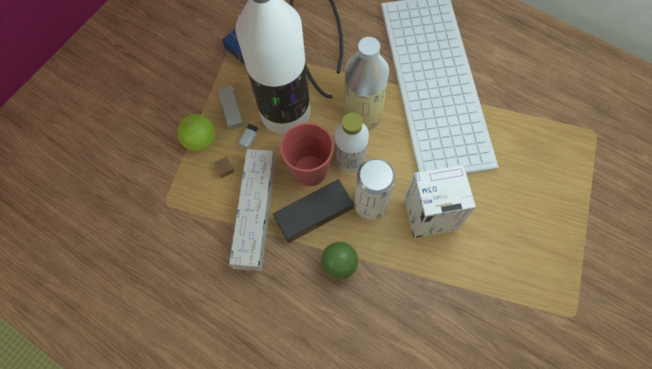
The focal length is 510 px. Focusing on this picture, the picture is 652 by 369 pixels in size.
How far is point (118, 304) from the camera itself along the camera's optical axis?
78.5 centimetres

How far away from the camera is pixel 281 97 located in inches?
30.08

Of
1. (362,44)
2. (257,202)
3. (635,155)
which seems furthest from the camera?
(635,155)

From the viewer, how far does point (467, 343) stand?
2.470 ft

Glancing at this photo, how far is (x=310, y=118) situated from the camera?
0.89m

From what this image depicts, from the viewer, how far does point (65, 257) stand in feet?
2.67

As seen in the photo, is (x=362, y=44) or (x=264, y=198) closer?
(x=362, y=44)

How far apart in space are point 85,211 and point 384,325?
51.7 cm

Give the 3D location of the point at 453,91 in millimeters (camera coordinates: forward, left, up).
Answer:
(882, -220, 160)

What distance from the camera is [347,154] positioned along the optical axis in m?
0.79

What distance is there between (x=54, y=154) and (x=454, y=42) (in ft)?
2.39

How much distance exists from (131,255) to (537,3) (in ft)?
2.94

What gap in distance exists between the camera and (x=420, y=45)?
0.92 m

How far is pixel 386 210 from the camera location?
821mm

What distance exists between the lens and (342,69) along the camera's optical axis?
92.4 centimetres

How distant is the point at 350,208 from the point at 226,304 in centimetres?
24.2

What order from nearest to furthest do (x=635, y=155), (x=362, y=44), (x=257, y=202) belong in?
(x=362, y=44)
(x=257, y=202)
(x=635, y=155)

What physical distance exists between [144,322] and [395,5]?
2.290 ft

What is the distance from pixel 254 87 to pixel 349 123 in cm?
15.4

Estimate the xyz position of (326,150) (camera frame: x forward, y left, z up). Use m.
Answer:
(0.812, -0.001, 0.054)

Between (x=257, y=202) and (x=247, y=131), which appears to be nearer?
(x=257, y=202)

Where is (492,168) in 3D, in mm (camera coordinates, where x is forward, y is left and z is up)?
(836, -272, 26)

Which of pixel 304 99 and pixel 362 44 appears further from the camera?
pixel 304 99
